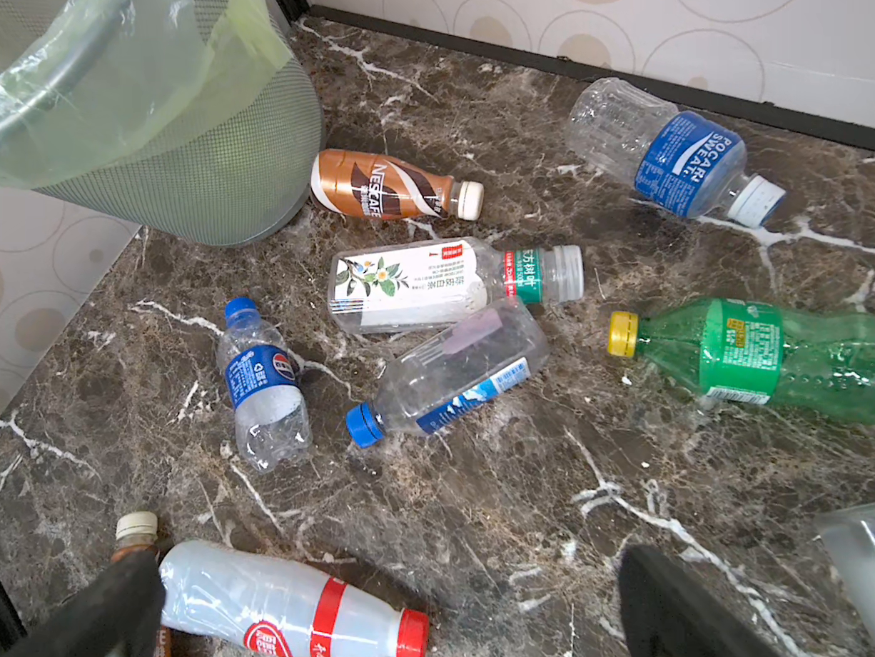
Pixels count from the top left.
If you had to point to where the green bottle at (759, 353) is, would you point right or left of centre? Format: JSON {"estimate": "right"}
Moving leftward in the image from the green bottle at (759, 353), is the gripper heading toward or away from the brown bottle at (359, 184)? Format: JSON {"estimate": "toward"}
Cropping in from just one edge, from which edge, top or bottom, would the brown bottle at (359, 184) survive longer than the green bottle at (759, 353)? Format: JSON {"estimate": "bottom"}
